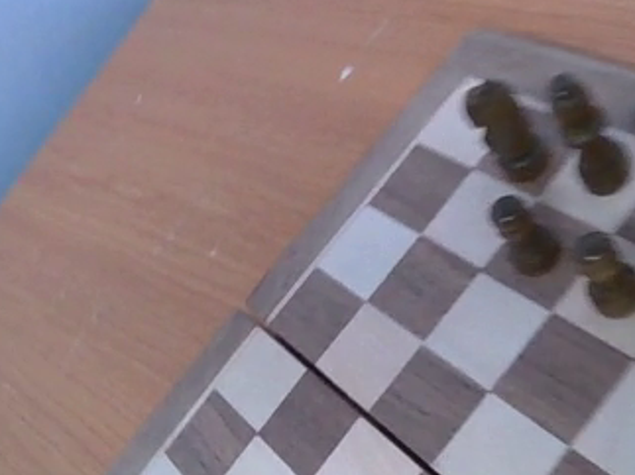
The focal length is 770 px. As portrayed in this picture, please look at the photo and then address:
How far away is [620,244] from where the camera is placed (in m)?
0.220

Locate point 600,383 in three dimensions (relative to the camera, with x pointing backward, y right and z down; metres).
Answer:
(-0.200, 0.077, 0.040)

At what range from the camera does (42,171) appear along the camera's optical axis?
0.515 metres

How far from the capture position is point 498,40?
0.982 feet

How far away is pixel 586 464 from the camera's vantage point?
19.0 centimetres

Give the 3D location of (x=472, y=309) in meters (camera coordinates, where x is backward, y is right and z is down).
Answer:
(-0.237, 0.049, 0.023)

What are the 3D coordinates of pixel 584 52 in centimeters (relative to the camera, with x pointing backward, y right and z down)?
(-30.4, 10.6, -7.3)

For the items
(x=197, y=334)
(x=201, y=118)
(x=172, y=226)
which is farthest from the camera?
(x=201, y=118)

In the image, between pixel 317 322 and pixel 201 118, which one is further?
pixel 201 118

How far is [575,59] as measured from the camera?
27.1 cm

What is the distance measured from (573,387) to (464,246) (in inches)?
2.60

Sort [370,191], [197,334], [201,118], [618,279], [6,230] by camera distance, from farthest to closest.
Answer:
[6,230], [201,118], [197,334], [370,191], [618,279]

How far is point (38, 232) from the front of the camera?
18.74 inches

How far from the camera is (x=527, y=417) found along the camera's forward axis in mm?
206

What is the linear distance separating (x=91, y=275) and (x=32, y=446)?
93 millimetres

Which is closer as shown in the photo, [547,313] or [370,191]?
[547,313]

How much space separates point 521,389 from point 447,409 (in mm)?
24

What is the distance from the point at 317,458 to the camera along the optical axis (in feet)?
0.788

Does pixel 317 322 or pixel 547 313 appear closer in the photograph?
pixel 547 313

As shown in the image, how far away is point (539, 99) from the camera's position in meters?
0.270

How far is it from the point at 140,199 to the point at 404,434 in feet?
0.816

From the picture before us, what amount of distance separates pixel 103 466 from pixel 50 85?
0.334 metres

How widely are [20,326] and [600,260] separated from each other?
1.103ft
